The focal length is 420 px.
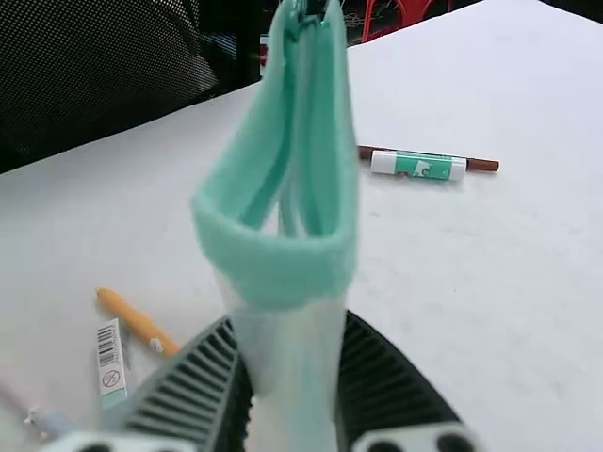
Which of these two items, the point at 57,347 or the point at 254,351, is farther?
the point at 57,347

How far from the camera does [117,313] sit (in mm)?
301

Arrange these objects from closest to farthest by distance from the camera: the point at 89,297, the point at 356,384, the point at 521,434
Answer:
the point at 356,384 < the point at 521,434 < the point at 89,297

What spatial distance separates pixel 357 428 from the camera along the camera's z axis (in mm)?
87

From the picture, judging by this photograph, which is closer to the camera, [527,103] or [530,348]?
[530,348]

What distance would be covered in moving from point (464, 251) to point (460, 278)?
0.02m

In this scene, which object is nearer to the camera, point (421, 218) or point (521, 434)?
point (521, 434)

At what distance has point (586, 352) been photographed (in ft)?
0.79

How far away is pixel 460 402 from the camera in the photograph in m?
0.23

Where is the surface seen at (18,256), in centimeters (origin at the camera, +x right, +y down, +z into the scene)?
(-23.6, 2.4, 35.3)

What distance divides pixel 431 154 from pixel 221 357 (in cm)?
28.8

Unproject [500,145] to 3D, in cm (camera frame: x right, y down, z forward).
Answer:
(16.5, -6.8, 35.7)

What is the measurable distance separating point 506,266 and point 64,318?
1.021ft

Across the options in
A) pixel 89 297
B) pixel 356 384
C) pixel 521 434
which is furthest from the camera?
pixel 89 297

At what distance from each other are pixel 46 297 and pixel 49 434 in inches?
4.26

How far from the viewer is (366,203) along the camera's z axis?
0.33 m

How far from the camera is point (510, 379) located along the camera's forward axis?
23.9cm

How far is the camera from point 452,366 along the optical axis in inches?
9.70

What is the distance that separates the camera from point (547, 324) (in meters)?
0.26

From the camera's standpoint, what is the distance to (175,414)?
0.276 feet

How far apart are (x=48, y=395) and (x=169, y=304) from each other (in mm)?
90

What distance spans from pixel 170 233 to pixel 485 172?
0.846ft

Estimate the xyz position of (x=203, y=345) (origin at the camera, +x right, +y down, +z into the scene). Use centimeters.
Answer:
(-2.4, 2.9, 10.3)
